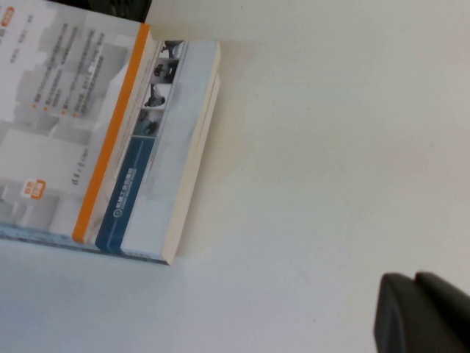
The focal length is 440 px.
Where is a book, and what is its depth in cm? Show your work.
Pixel: (108, 106)
Endpoints: (76, 249), (114, 18)
Apparent size = sqrt((114 - 76)^2 + (249 - 18)^2) = 234 px
Real size ≈ 18.7 cm
Distance from the camera = focal length * real size / apparent size = 440 * 18.7 / 234 = 35.2 cm
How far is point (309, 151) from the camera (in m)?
0.379
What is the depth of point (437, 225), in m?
0.334
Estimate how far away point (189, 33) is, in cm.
46.1
